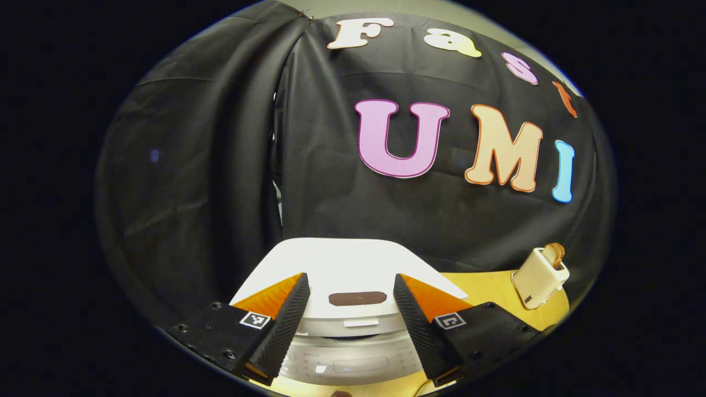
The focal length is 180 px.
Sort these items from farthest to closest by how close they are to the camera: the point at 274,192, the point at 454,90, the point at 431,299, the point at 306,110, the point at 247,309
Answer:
the point at 274,192 → the point at 306,110 → the point at 454,90 → the point at 431,299 → the point at 247,309

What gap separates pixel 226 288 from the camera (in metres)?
0.400

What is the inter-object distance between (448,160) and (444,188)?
0.104 m

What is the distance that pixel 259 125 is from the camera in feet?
1.506

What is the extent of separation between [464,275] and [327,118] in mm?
777

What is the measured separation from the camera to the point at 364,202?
59.1 cm

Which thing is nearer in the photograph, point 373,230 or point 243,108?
point 243,108

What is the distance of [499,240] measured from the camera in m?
0.490

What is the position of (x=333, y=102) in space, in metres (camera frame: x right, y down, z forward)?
(-0.064, -0.392, 0.521)

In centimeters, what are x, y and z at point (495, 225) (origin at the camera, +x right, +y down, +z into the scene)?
(52.1, 9.7, 48.3)

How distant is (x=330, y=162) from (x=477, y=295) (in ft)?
2.265

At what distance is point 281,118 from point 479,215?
796mm

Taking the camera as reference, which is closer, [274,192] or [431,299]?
[431,299]

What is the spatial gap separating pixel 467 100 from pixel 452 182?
315 millimetres

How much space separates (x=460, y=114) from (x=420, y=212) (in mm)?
390

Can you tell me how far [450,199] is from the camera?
20.12 inches

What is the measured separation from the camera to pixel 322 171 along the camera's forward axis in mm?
573

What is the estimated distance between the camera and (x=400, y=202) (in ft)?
1.860

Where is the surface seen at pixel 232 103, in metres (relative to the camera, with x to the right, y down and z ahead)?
(-0.348, -0.325, 0.347)

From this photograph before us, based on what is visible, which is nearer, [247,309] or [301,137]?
[247,309]

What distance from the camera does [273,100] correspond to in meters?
0.471

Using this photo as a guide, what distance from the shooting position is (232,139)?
1.309 feet

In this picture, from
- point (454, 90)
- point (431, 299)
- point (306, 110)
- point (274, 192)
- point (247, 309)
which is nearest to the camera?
point (247, 309)
